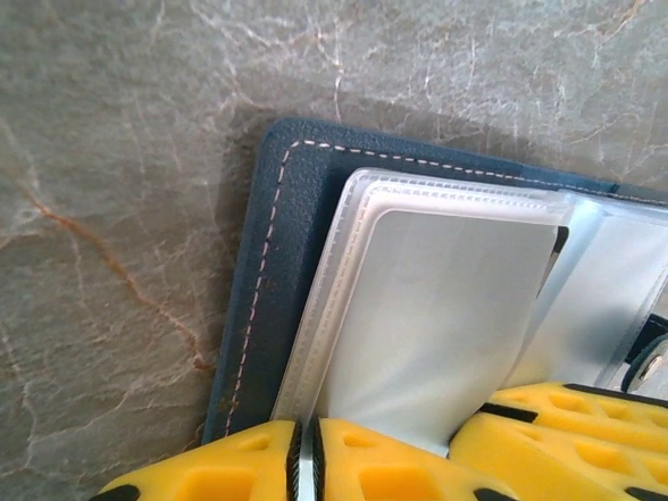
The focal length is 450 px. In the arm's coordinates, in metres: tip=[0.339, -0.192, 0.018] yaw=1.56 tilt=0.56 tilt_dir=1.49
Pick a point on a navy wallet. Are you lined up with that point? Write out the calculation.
Navy wallet: pixel (308, 158)
Going straight down, the gripper lands at: (303, 437)
Gap right in the image ≈ 0.004 m
Gap up in the image ≈ 0.058 m
Image right, in the arm's axes = (cos(yaw), sin(yaw)) = (cos(1.56), sin(1.56)) = (0.011, 1.000)
Image up, in the arm's axes = (-sin(yaw), cos(yaw)) = (-1.000, 0.011)
Move = gap right × image right + gap up × image up = 0.004 × (0.011, 1.000) + 0.058 × (-1.000, 0.011) = (-0.058, 0.005) m
Goal = tip + move = (0.339, -0.192) + (-0.058, 0.005) = (0.281, -0.187) m
Length of the move = √((-0.058)² + 0.005²) = 0.058 m
Lined up (within 0.02 m)? 0.058 ≥ 0.02, so no
